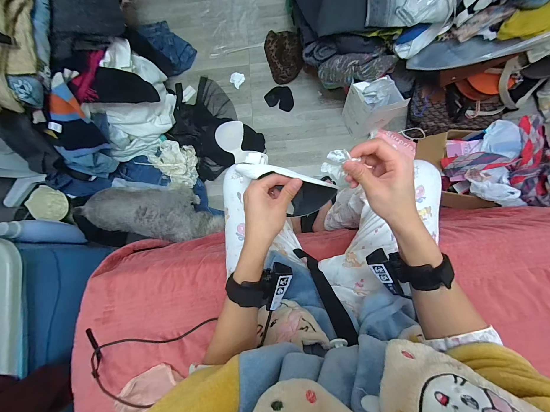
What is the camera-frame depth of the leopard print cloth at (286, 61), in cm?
100.6
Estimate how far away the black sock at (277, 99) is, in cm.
104.6
